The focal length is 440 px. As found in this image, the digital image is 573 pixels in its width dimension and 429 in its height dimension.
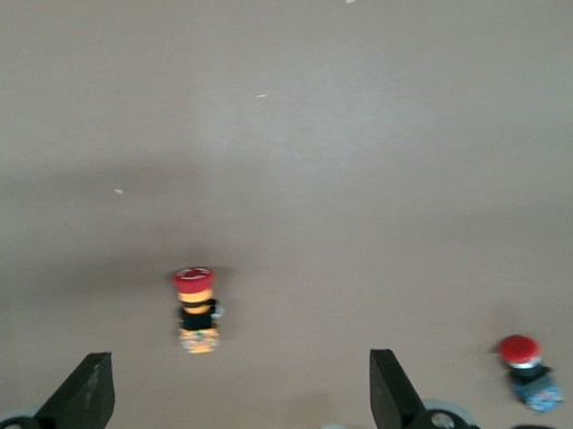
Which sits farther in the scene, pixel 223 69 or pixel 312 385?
pixel 312 385

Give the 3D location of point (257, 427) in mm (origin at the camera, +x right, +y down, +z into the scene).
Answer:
(-32, 228, 474)

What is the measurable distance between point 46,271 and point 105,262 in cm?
5.7

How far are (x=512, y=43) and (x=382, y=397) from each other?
43.9cm

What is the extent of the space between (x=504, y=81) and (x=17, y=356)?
565mm

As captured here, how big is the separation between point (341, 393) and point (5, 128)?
43.2 centimetres

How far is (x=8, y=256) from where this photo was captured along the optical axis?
1.343 feet

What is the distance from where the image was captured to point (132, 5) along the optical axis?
0.391 metres

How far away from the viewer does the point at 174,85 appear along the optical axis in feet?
1.336

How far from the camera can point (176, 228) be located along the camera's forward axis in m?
0.429

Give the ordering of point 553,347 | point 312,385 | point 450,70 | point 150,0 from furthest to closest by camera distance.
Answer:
point 553,347, point 312,385, point 450,70, point 150,0

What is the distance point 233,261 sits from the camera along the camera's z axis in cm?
44.2

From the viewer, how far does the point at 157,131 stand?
0.412 m

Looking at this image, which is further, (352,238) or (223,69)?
(352,238)

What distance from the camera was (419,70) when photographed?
1.438ft

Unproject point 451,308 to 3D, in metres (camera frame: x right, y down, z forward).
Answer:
(0.179, 0.102, 0.484)

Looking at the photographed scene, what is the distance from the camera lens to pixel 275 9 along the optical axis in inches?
16.13

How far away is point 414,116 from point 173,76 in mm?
242

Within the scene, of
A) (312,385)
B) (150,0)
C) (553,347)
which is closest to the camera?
(150,0)

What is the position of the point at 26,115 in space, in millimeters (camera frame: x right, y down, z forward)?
(-242, -92, 392)

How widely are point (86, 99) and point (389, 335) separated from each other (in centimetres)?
39.0

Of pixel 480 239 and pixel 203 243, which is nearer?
pixel 203 243

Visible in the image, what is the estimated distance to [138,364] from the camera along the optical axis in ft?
1.458
